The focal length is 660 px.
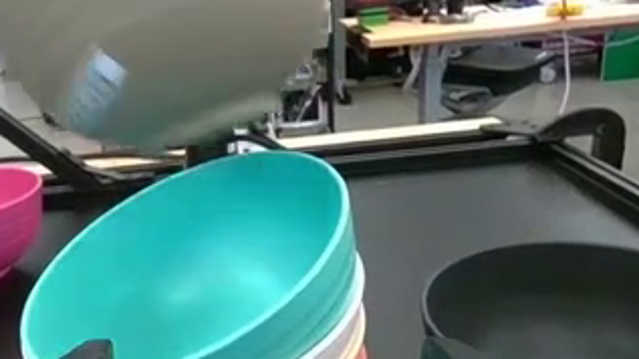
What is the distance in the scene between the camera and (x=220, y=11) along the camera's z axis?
249mm

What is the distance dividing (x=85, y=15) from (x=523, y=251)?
26.9cm

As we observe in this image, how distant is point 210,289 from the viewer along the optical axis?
0.33 metres

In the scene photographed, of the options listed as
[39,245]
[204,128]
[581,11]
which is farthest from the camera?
[581,11]

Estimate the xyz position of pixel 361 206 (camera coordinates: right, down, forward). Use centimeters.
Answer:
(3.8, 2.7, 64.8)

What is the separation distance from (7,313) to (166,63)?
1.049 feet

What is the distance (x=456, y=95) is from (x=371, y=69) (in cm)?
87.0

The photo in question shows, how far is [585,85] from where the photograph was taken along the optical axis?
14.318 feet

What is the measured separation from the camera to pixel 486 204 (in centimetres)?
63.9

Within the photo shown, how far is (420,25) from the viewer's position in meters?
2.48

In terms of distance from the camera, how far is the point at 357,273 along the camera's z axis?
0.27 meters

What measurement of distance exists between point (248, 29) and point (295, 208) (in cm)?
8.7

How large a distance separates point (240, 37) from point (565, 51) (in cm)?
358.9

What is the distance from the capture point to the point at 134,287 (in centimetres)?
31.9

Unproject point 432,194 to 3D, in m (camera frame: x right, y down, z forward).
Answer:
(0.107, 0.017, 0.674)

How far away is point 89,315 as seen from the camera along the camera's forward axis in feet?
0.97

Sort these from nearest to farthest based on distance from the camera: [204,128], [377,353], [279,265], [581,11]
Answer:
1. [204,128]
2. [279,265]
3. [377,353]
4. [581,11]

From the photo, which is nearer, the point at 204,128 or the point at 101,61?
the point at 101,61

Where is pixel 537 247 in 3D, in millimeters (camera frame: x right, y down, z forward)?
(119, 39, 389)

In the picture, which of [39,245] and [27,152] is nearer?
[39,245]

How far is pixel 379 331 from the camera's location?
439mm

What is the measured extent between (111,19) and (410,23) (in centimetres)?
237.7

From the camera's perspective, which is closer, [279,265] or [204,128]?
[204,128]
